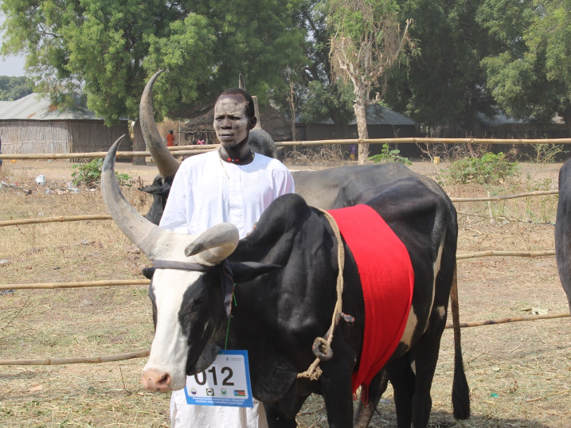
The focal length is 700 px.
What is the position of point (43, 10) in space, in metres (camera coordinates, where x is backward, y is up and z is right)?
(-26.49, 7.56, -8.99)

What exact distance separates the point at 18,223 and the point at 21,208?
29.8ft

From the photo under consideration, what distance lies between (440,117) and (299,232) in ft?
107

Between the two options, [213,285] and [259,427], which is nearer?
[213,285]

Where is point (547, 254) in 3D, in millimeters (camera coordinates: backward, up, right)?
(-5412, -321, 2051)

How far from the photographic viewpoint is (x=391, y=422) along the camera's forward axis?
424 centimetres

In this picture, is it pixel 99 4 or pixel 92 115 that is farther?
pixel 92 115

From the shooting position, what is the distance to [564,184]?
4.05m

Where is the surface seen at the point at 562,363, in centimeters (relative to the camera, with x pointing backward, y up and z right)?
(-509, -110, 205)

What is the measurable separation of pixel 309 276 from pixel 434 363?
1.21m

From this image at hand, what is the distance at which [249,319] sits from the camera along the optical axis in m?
2.65

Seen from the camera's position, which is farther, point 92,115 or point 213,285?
point 92,115

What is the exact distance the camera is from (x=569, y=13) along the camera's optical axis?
85.4ft

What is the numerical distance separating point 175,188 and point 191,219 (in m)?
0.15

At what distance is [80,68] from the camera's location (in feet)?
86.9

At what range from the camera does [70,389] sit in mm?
4787

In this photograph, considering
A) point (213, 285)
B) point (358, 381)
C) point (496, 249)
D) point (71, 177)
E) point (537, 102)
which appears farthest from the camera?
point (537, 102)

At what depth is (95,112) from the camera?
27.2 meters

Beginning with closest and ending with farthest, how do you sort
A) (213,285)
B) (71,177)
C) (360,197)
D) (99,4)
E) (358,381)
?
(213,285) < (358,381) < (360,197) < (71,177) < (99,4)

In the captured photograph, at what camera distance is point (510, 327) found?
19.7 ft

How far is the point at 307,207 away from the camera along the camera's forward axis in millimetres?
2881

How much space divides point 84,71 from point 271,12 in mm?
7874

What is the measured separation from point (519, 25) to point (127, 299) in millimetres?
28027
